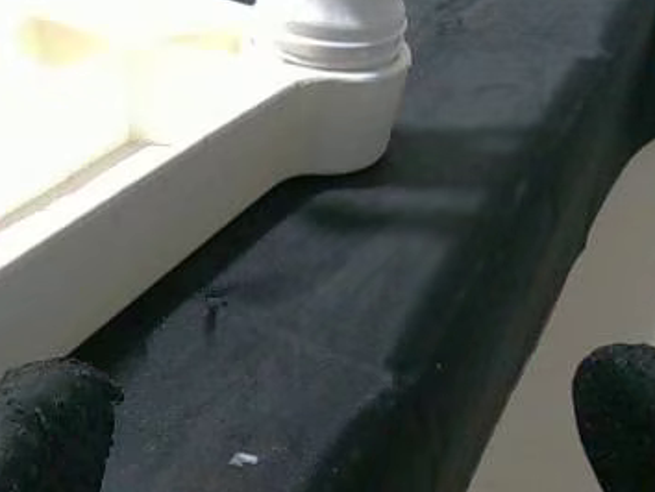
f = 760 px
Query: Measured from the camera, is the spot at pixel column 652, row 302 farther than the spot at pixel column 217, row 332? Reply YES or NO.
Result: YES
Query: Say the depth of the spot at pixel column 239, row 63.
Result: about 21.9 cm
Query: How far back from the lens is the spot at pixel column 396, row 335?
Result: about 19.1 cm
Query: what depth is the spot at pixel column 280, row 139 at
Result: about 22.3 cm
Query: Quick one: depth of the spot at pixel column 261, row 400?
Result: about 16.7 cm
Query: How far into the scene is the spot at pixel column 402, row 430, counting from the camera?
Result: about 17.6 cm
